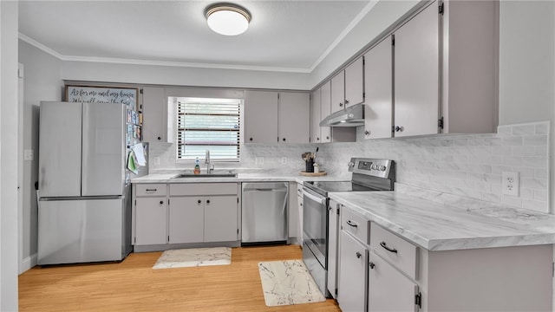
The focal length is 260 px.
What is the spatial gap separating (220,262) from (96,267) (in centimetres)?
133

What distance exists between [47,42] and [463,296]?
4.21 meters

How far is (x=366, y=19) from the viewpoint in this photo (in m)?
2.09

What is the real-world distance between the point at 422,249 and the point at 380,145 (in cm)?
161

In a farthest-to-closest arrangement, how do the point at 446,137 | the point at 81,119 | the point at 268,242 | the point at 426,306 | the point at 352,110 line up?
the point at 268,242
the point at 81,119
the point at 352,110
the point at 446,137
the point at 426,306

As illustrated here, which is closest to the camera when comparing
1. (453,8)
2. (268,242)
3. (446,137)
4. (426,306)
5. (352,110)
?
(426,306)

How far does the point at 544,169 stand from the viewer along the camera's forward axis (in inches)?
47.4

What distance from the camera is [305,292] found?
2.28 meters

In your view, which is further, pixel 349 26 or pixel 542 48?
pixel 349 26

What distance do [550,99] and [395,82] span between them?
760 mm

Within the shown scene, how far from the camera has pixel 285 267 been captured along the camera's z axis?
2.76 m

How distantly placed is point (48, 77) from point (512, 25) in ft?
14.0

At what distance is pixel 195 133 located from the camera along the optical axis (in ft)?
12.7

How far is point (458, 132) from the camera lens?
1340 mm

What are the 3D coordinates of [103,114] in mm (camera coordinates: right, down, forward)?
(-1898, -450, 2789)

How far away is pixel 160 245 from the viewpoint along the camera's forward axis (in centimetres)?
321

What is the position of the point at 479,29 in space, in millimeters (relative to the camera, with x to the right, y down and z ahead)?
(1066, -671, 1351)

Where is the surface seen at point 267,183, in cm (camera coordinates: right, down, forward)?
(-13, 35, 331)

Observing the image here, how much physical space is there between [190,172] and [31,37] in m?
2.26

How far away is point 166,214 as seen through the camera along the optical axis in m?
3.15

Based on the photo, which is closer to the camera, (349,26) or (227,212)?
(349,26)

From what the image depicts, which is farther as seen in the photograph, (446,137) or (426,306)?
(446,137)

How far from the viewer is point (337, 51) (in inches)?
106
